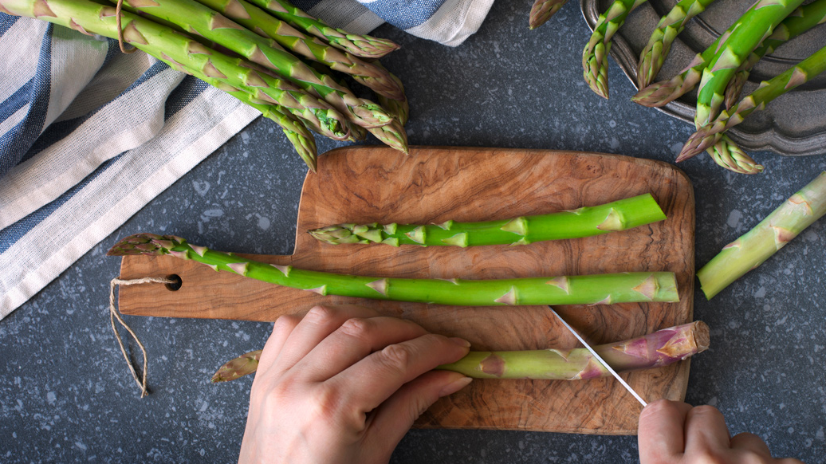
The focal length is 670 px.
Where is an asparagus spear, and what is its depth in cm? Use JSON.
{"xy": [422, 287], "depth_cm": 29.0}
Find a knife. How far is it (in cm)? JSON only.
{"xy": [599, 358], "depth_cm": 28.3}
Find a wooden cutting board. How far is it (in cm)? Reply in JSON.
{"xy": [487, 328], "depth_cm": 29.7}
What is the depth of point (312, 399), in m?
0.259
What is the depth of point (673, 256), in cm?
29.4
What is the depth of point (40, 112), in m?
0.290
